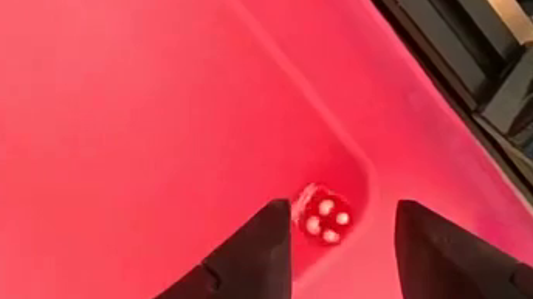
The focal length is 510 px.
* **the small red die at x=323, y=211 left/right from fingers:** left 0.4 centimetres
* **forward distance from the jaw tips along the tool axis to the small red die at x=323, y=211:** 3.6 centimetres
